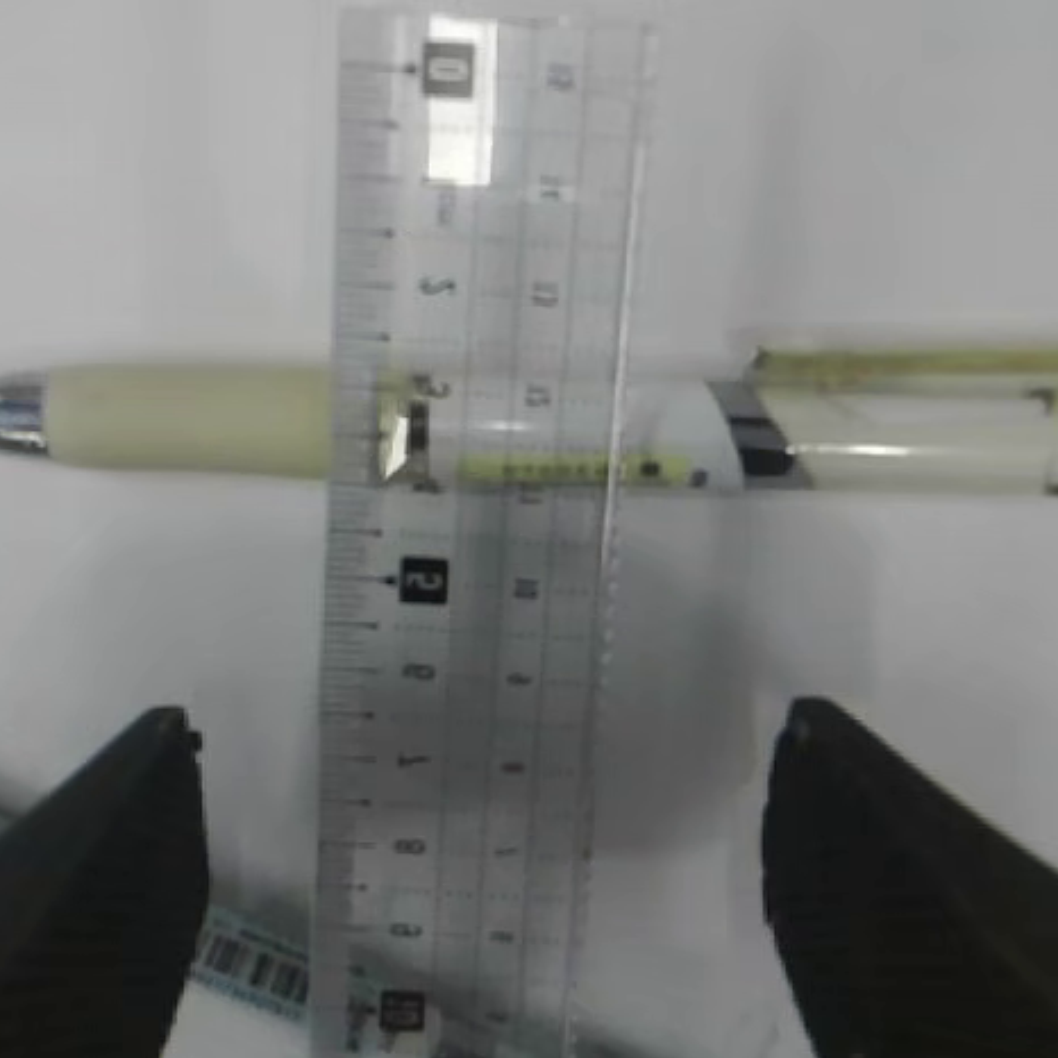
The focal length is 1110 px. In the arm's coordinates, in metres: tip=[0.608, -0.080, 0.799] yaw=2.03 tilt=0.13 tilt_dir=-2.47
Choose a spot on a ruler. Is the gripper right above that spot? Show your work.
Ruler: at (489, 130)
Where the gripper would land: (480, 736)
Gap right in the picture ≈ 0.001 m
Gap up in the picture ≈ 0.062 m
Picture right, in the arm's axes = (cos(yaw), sin(yaw)) = (cos(2.03), sin(2.03)) = (-0.443, 0.896)
Picture up, in the arm's axes = (-sin(yaw), cos(yaw)) = (-0.896, -0.443)
Move = gap right × picture right + gap up × picture up = 0.001 × (-0.443, 0.896) + 0.062 × (-0.896, -0.443) = (-0.056, -0.027) m
Target = tip + move = (0.608, -0.080) + (-0.056, -0.027) = (0.552, -0.107) m
Distance to move = √((-0.056)² + (-0.027)²) = 0.062 m
Lined up (within 0.02 m)? 0.062 ≥ 0.02, so no
